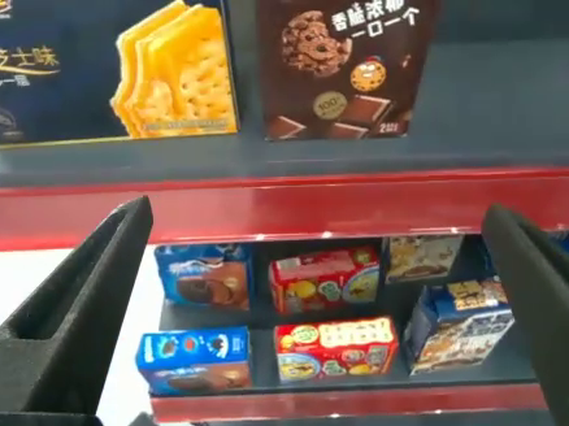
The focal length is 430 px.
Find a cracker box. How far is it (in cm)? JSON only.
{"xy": [333, 348], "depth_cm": 51.2}
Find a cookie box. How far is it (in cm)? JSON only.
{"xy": [192, 361], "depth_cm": 49.9}
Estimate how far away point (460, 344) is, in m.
0.519
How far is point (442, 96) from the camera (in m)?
0.289
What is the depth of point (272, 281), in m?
0.578
